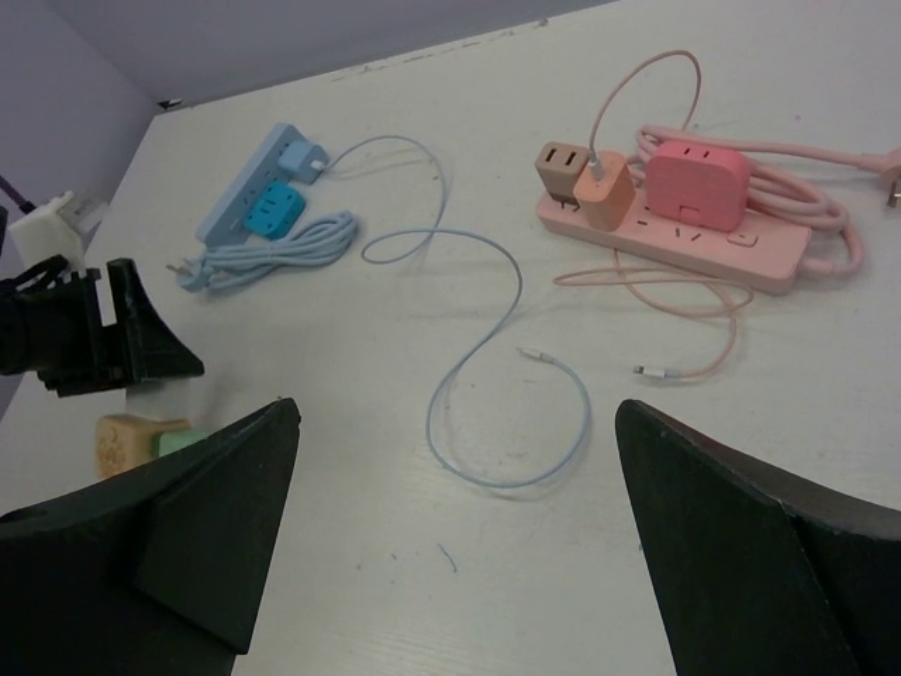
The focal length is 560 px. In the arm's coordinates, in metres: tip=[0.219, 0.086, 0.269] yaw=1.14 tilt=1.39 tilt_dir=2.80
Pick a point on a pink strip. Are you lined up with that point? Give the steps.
Pink strip: at (676, 226)
Going straight down, the gripper lands at: (621, 547)
Error right in the picture: about 0.073 m
Error up in the picture: about 0.213 m
Picture right, in the arm's axes = (cos(yaw), sin(yaw)) = (cos(1.14), sin(1.14)) = (0.418, 0.909)
Picture up, in the arm's axes = (-sin(yaw), cos(yaw)) = (-0.909, 0.418)
Move = error right * picture right + error up * picture up = 0.073 * (0.418, 0.909) + 0.213 * (-0.909, 0.418) = (-0.163, 0.155) m
Target = tip + move = (0.219, 0.086) + (-0.163, 0.155) = (0.056, 0.241) m
Distance to move = sqrt((-0.163)^2 + 0.155^2) = 0.225 m
Lined up (within 0.02 m)? 0.225 >= 0.02, so no
